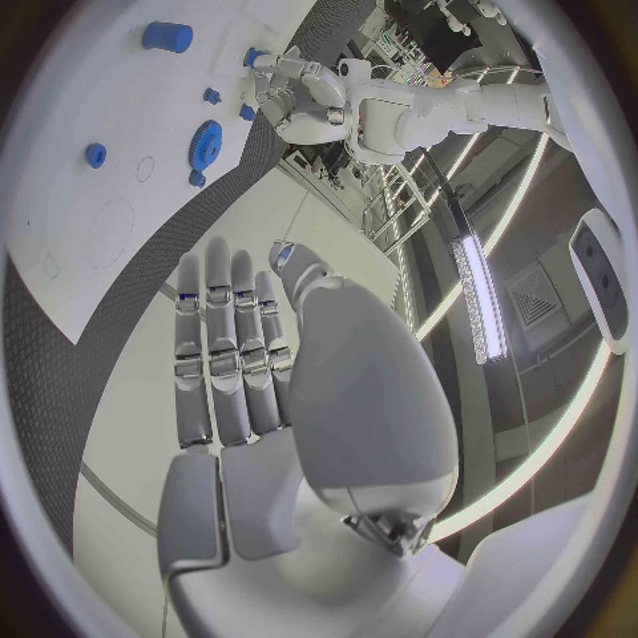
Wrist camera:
When you look at this photo, can you tell me which of the two, the spot at pixel (x=464, y=338) or the spot at pixel (x=283, y=223), is positioned farther away from the camera that took it?
the spot at pixel (x=464, y=338)
In this picture, how far from the camera is the spot at pixel (x=362, y=254)? Roughly is fine.
around 1.3 m
Is the spot at pixel (x=358, y=241) in excess of 2 m from the lens? True or false?
false
